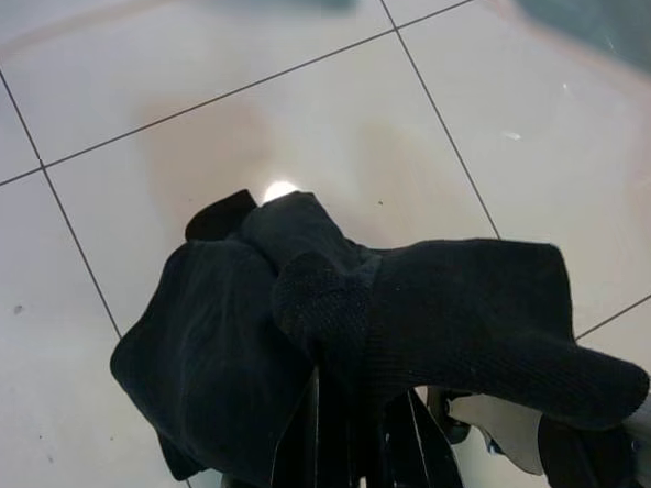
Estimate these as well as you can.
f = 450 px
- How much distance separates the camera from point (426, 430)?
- Depth: 7.3 cm.
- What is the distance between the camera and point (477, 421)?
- Depth: 46.5 cm.
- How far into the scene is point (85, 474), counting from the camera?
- Approximately 56.3 cm.
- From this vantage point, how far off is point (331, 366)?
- Estimated at 7.8 cm.
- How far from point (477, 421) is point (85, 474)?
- 49.4 cm or so.
